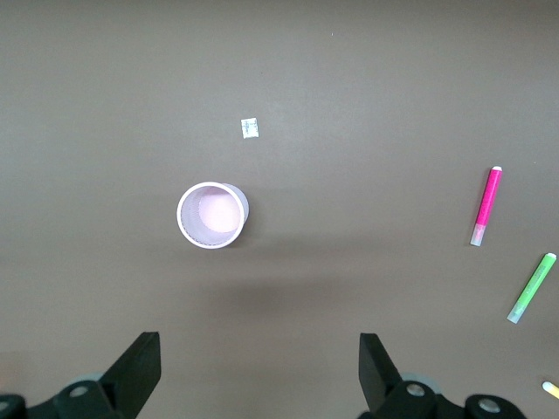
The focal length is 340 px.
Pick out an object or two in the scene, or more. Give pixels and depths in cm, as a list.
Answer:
- pink marker [486, 206]: 53.1 cm
- pink cup [212, 216]: 51.8 cm

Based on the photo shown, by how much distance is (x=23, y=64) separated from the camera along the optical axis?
1.659ft

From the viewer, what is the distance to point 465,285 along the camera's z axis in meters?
0.562

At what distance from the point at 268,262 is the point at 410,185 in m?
0.258

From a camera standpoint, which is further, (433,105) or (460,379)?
(460,379)

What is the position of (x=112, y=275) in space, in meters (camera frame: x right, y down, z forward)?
(-0.279, 0.102, 0.553)

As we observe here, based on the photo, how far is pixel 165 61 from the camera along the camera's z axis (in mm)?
507

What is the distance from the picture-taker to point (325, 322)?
1.863 ft

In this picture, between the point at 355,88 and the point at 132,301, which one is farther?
the point at 132,301

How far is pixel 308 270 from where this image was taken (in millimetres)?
554

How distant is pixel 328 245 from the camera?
54.9 cm

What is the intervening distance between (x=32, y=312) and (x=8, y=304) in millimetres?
41

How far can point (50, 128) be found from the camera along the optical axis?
0.519 m

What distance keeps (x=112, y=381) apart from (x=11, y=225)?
0.570 metres

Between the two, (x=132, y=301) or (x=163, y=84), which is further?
(x=132, y=301)

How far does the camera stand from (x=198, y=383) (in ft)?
1.909

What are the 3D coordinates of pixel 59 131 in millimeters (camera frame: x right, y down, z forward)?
(-345, -127, 520)

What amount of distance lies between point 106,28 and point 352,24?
365mm
